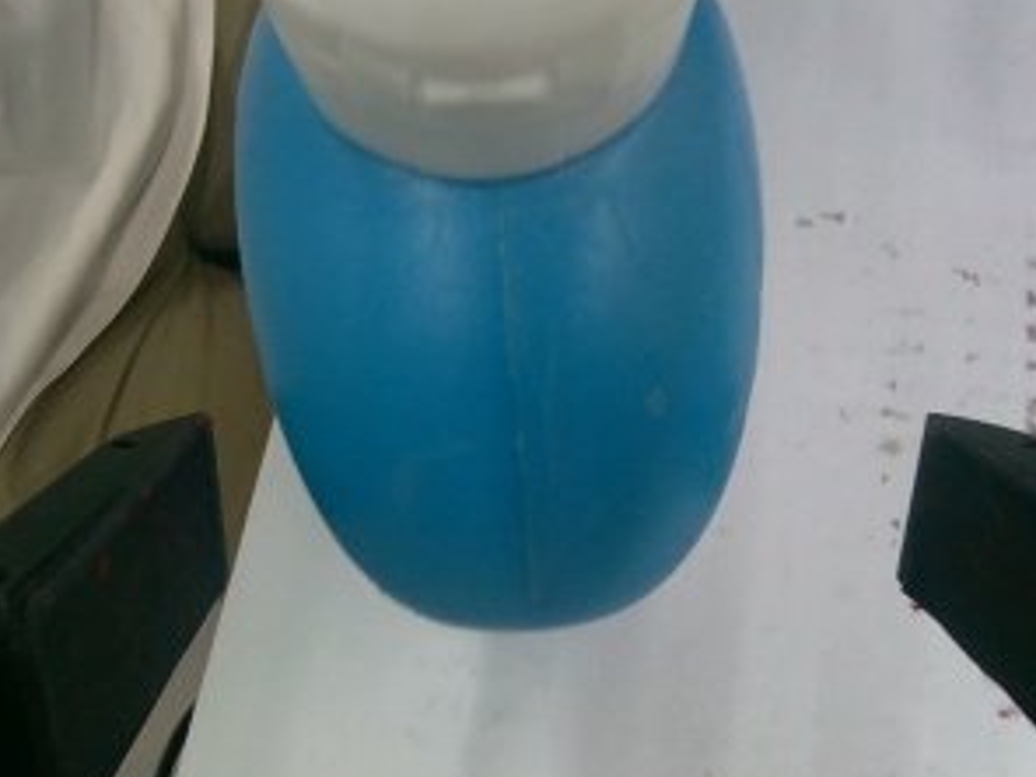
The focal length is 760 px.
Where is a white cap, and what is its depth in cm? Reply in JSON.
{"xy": [477, 78], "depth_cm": 4.7}
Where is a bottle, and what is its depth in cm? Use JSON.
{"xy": [502, 218], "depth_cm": 5.8}
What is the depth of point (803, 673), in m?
0.21
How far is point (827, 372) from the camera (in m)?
0.23
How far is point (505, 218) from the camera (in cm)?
5.8
